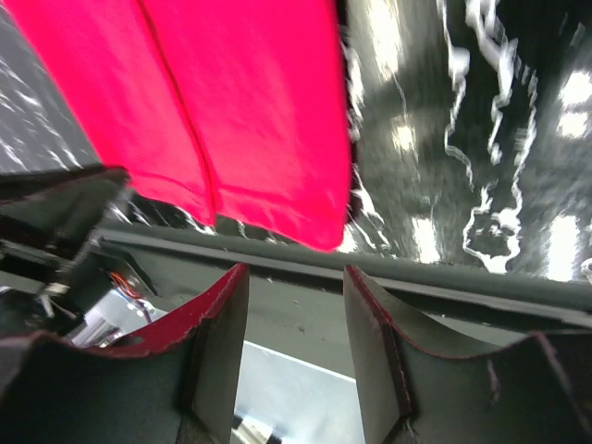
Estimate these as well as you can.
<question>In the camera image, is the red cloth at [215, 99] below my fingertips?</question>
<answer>No</answer>
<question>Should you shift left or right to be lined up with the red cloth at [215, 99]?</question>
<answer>Left</answer>
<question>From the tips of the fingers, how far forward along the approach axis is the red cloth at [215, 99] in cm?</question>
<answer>Around 9.2 cm</answer>
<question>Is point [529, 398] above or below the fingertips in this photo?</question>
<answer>Below</answer>
